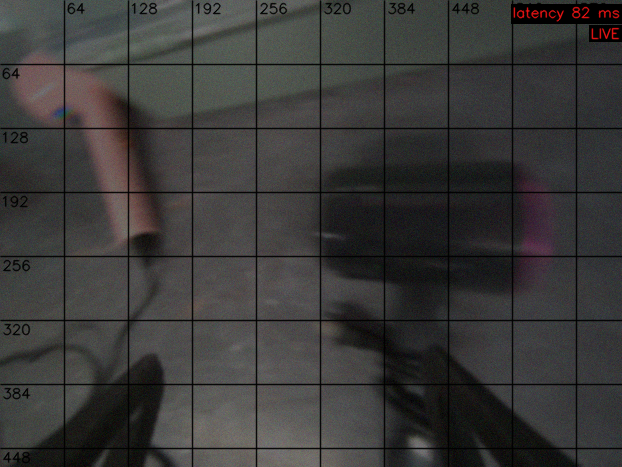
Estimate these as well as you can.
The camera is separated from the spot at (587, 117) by 8.1 inches.
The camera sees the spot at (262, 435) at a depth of 8.3 inches.
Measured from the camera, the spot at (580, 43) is 8.4 inches away.
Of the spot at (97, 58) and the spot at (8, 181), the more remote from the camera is the spot at (8, 181).
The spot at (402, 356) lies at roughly 6.9 inches from the camera.
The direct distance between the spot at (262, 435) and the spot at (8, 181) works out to 17.8 inches.
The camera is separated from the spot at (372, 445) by 7.8 inches.
